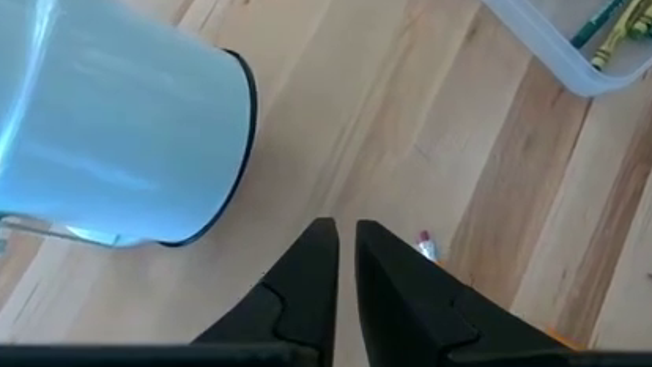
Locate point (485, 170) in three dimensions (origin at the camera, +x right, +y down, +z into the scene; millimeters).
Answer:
(97, -8, 313)

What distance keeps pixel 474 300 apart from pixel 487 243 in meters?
0.243

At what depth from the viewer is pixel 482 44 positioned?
0.333 metres

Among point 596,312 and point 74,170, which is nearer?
point 74,170

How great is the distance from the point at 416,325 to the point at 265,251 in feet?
0.799

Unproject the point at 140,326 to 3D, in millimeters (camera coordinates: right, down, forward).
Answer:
(-109, 84, 300)

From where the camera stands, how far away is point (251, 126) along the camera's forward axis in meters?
0.234

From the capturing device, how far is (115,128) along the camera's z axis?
7.74 inches

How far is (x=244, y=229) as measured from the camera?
1.020 feet

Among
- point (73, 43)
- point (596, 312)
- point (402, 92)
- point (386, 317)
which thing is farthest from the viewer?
point (402, 92)

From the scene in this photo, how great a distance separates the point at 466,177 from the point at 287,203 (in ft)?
0.362

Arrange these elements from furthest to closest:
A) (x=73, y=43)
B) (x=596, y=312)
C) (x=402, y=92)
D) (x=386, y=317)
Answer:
(x=402, y=92), (x=596, y=312), (x=73, y=43), (x=386, y=317)

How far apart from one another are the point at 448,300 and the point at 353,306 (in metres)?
0.233

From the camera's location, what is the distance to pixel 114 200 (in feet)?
0.697

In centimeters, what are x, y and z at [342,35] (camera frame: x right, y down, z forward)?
(1.1, -9.9, 33.9)

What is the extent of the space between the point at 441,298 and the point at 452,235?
0.790ft

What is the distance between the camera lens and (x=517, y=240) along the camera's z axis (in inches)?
11.93

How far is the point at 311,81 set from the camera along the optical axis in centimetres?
33.2

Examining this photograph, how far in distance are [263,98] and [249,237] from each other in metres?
0.091

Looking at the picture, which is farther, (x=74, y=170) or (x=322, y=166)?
(x=322, y=166)

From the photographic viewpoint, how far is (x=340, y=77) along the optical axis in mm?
332

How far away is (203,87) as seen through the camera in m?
0.222
